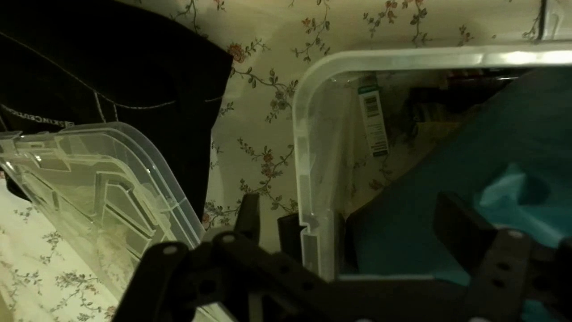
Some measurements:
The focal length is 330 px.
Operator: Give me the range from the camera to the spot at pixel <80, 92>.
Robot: Relative to the camera, the spot at pixel <80, 92> sits at a depth of 34.8 centimeters.
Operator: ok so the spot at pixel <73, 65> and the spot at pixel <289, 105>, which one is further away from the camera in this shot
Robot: Between the spot at pixel <73, 65> and the spot at pixel <289, 105>, the greater distance from the camera belongs to the spot at pixel <289, 105>.
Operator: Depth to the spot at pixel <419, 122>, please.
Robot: Seen from the camera, the spot at pixel <419, 122> lies at a depth of 43.6 centimeters.
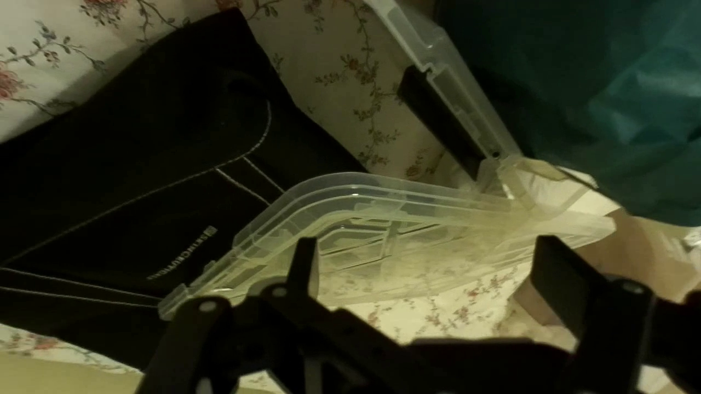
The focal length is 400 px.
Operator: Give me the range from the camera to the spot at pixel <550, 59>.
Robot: Relative to the camera, the spot at pixel <550, 59> sits at a depth of 23.7 centimeters.
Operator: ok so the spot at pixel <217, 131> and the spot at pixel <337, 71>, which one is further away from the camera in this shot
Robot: Between the spot at pixel <217, 131> and the spot at pixel <337, 71>, the greater distance from the camera belongs to the spot at pixel <337, 71>.
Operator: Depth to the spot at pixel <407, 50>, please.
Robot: Seen from the camera, the spot at pixel <407, 50> lies at a depth of 23.9 centimeters.
